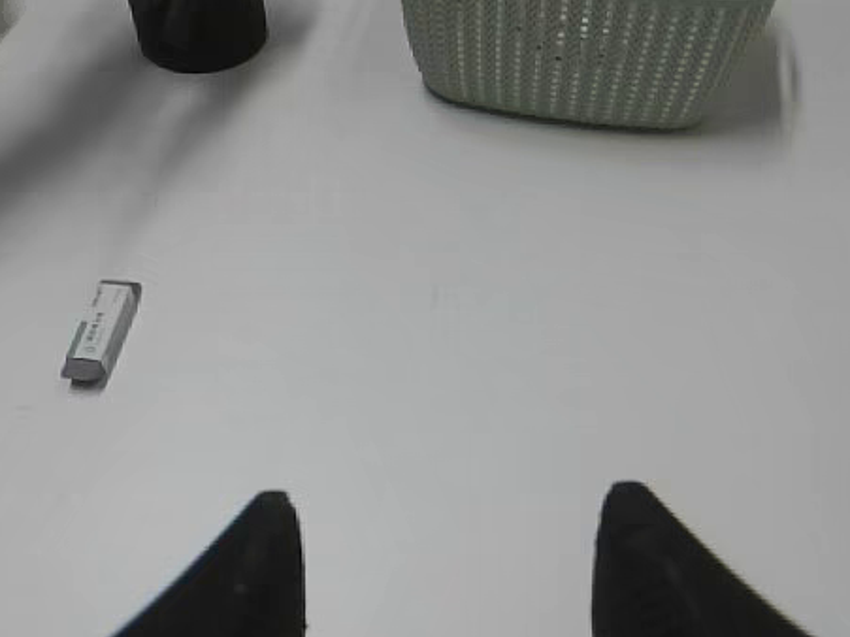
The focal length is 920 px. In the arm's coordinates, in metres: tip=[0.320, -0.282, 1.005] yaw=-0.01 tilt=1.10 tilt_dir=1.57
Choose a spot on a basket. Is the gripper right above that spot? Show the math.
Basket: at (630, 36)
Spot straight below the gripper: below the image
Gap right in the image ≈ 0.091 m
Gap up in the image ≈ 0.360 m
Image right, in the arm's axes = (cos(yaw), sin(yaw)) = (cos(-0.01), sin(-0.01)) = (1.000, -0.010)
Image up, in the arm's axes = (-sin(yaw), cos(yaw)) = (0.010, 1.000)
Move = gap right * image right + gap up * image up = 0.091 * (1.000, -0.010) + 0.360 * (0.010, 1.000) = (0.095, 0.359) m
New position = tip + move = (0.320, -0.282) + (0.095, 0.359) = (0.415, 0.077) m
Length of the move = sqrt(0.095^2 + 0.359^2) = 0.371 m
Lined up (within 0.02 m)? 0.371 >= 0.02, so no
